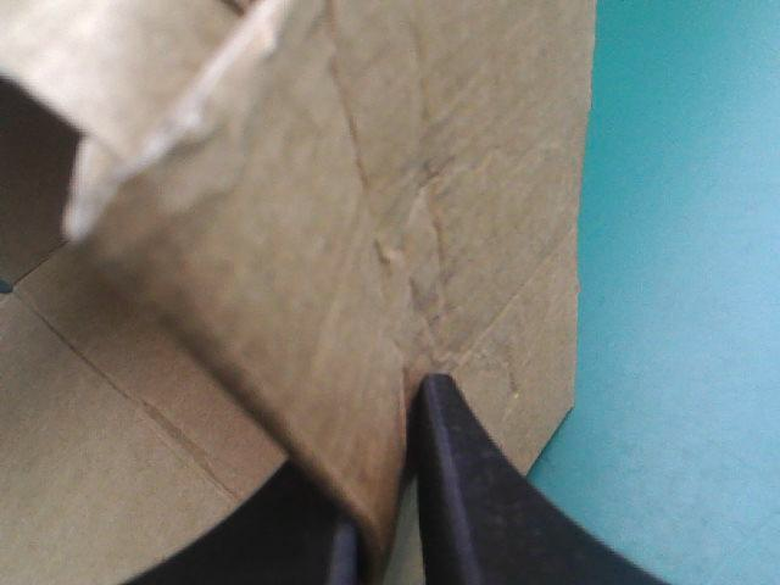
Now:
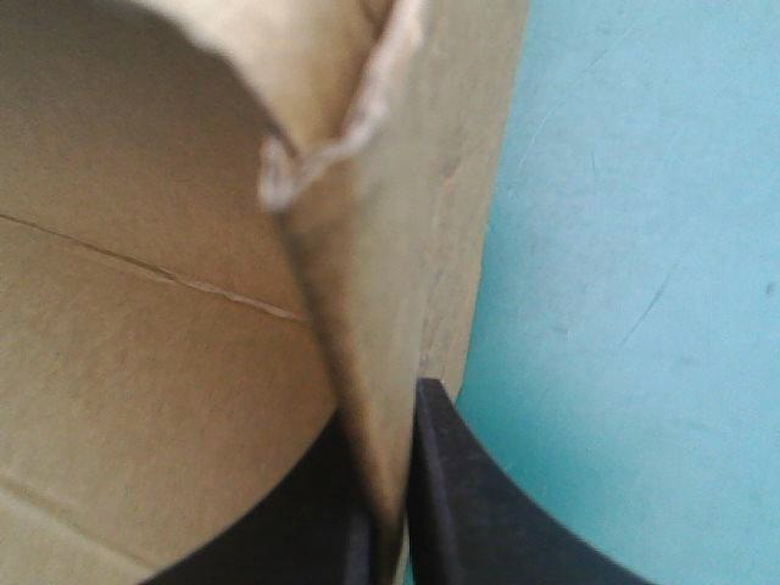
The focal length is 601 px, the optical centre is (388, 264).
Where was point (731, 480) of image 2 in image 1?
out of view
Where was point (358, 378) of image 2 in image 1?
moved
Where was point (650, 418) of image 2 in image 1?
out of view
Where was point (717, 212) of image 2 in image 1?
out of view
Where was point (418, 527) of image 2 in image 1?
on the gripper
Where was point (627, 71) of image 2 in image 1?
out of view
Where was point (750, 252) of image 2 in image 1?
out of view
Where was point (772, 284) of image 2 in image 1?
out of view
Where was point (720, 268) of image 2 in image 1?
out of view
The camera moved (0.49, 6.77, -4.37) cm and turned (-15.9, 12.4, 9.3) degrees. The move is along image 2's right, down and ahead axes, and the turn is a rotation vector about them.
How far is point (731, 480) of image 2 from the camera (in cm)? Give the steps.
In image 1: out of view, so can't triangulate
Estimated depth ≈ 20.9 cm
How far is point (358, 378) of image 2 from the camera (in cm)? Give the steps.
In image 1: it moved, so can't triangulate
Estimated depth ≈ 8.2 cm
